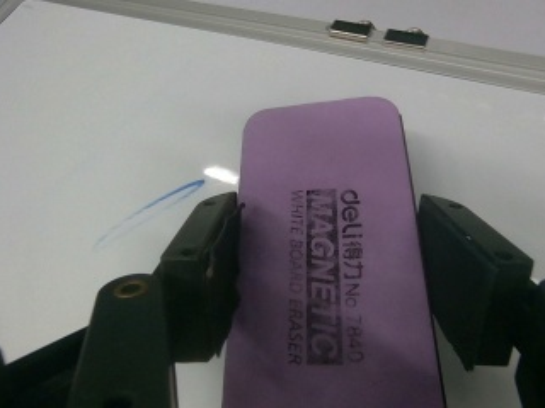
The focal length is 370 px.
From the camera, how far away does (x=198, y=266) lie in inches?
2.73

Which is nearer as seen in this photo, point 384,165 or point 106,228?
point 384,165

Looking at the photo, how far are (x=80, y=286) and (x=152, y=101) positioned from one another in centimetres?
8.8

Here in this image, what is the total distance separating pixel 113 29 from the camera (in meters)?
0.21

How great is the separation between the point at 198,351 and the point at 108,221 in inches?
3.74

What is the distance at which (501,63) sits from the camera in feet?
0.48

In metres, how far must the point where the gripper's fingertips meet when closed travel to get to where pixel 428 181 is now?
0.05

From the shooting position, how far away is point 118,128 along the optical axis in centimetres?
17.4

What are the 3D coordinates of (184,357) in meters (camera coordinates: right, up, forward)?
(-0.018, -0.032, 0.077)

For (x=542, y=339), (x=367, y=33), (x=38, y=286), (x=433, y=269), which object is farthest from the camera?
(x=367, y=33)

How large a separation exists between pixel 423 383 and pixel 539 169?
9.5 cm

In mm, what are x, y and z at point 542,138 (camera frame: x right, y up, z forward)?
(98, 24, 129)

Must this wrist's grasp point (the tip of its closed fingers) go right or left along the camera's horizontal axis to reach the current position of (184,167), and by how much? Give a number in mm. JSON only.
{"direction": "left", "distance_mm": 51}

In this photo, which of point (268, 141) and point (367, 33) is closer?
point (268, 141)

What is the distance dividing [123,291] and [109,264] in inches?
3.32

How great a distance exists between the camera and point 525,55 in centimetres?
14.5

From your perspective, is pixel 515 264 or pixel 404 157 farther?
pixel 404 157

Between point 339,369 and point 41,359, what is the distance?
0.177 feet

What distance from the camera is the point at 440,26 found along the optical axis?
0.17 meters

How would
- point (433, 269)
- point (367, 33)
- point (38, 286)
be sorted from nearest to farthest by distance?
point (433, 269) < point (38, 286) < point (367, 33)

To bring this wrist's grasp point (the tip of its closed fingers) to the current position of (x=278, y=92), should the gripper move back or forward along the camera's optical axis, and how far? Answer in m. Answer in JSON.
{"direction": "forward", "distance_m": 0.051}

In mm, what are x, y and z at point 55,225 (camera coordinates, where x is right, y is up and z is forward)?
(-90, -9, 158)

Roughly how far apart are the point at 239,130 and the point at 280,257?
8.5 cm

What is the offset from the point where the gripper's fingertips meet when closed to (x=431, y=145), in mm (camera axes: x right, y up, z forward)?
(46, 29, 25)

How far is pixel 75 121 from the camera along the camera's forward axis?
0.18 metres

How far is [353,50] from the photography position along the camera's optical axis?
164mm

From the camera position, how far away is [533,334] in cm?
6.1
